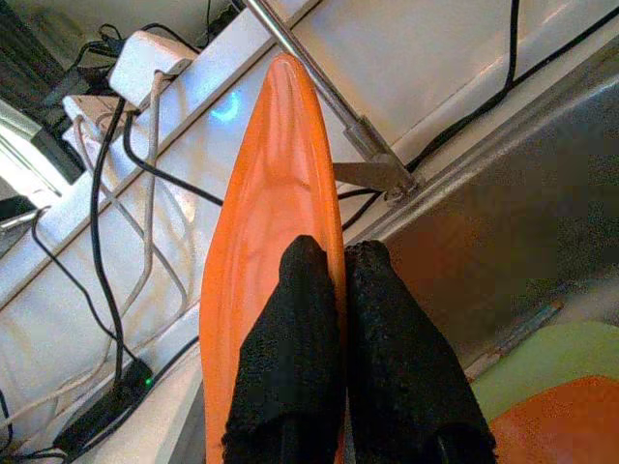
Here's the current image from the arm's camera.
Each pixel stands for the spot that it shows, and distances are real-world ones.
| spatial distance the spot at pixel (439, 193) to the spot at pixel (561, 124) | 10.3 cm |
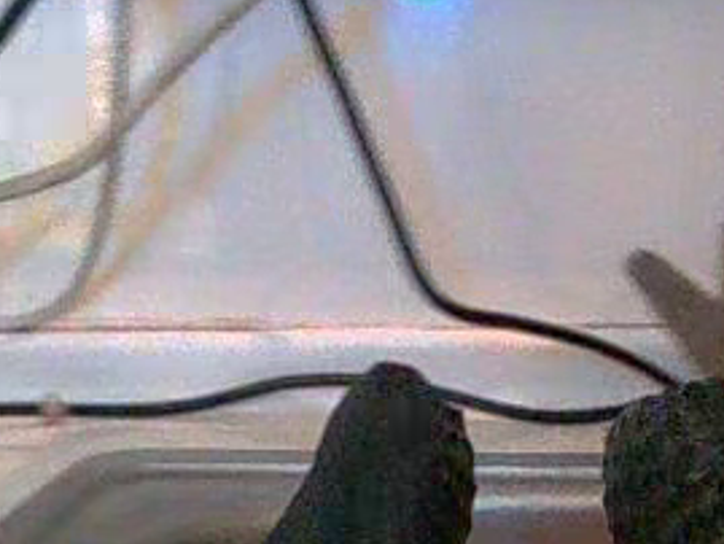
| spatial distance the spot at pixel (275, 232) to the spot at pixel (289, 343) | 4.9 cm |
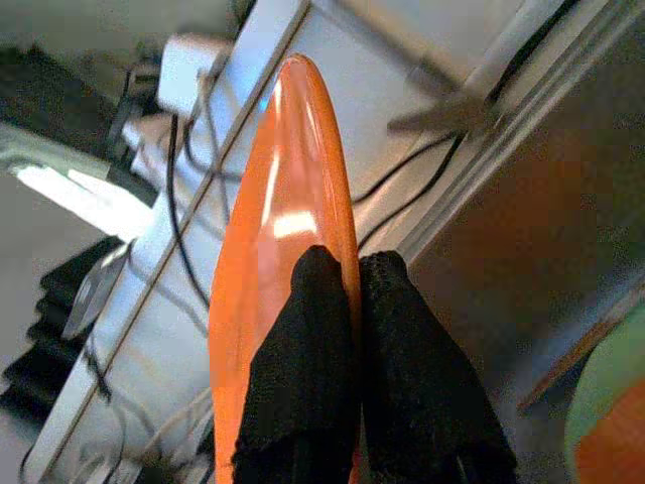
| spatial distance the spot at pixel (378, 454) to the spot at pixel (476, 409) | 1.7 cm |
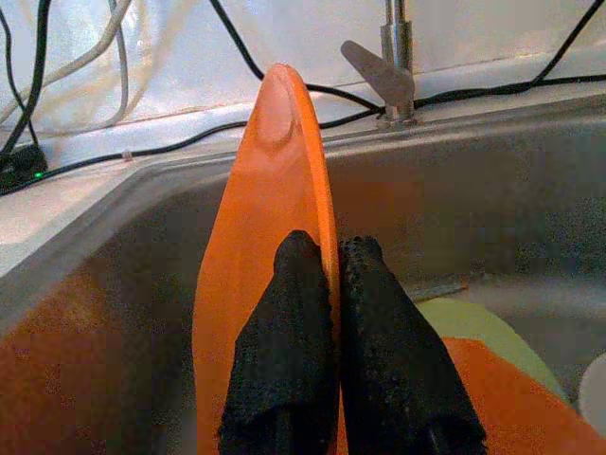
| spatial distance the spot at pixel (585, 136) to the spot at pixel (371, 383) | 33.4 cm |
